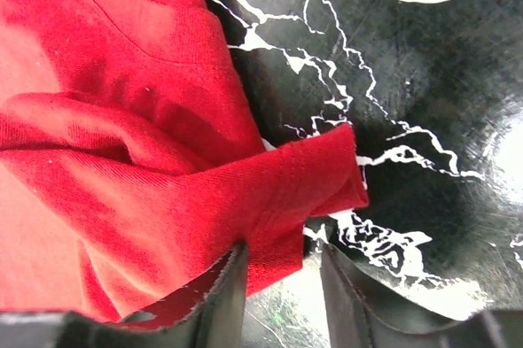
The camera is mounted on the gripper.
Q: Can you confirm the wrinkled red cloth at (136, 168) lies to the right of the end effector?
A: no
Q: Along the approach vector, what's the offset from the TCP to the wrinkled red cloth?
A: Looks like 0.8 centimetres.
